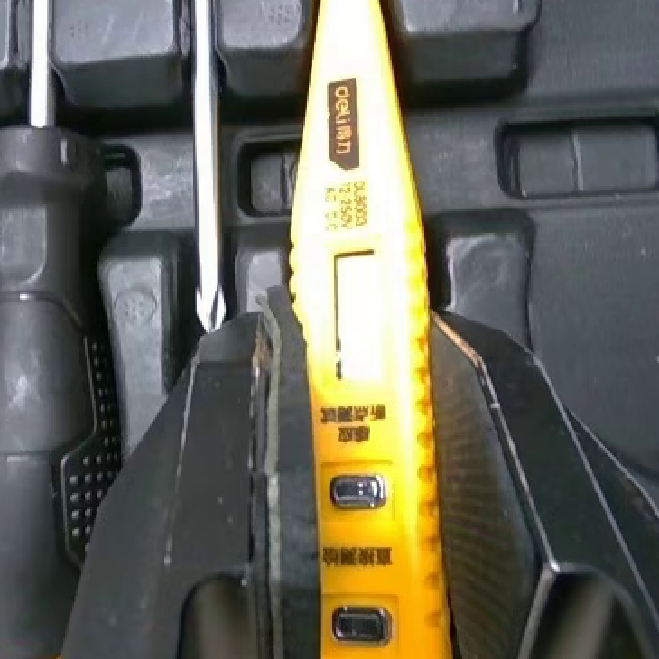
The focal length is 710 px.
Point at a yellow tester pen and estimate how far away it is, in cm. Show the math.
Pixel: (358, 235)
Opposite edges: (295, 296), (427, 287)
Size in pixels = √((427 − 295)² + (296 − 287)²) = 132 px
Real size ≈ 1.8 cm
Distance from the camera = focal length × real size ÷ size in pixels = 710 × 1.8 ÷ 132 = 9.7 cm
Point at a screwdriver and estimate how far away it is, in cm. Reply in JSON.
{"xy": [29, 470], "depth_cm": 10.2}
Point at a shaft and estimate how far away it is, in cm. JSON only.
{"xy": [206, 78], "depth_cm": 11.6}
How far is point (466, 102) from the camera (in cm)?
11.6
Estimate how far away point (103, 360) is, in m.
0.109
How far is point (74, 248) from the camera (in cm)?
11.0
